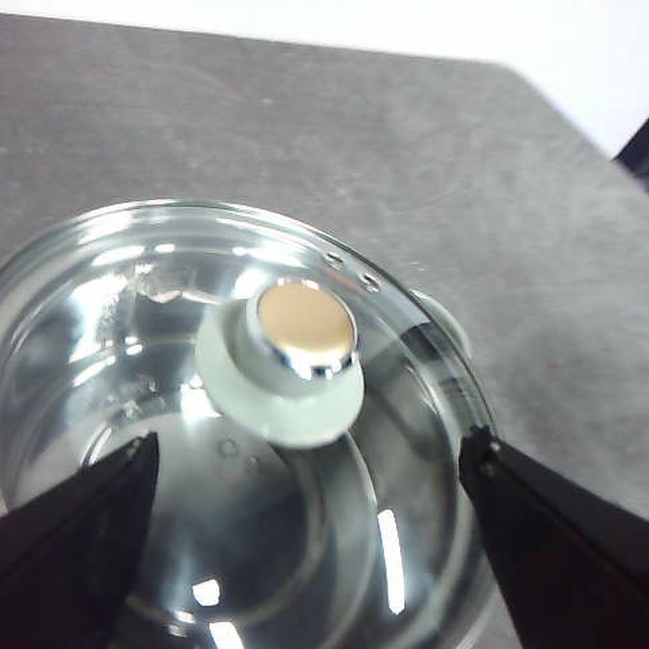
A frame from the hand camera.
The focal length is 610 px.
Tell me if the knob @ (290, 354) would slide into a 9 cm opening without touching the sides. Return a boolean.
True

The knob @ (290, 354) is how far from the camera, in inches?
Approximately 9 in.

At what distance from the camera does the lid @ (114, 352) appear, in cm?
Approximately 32 cm.

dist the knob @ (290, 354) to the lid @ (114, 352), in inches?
Approximately 5 in.

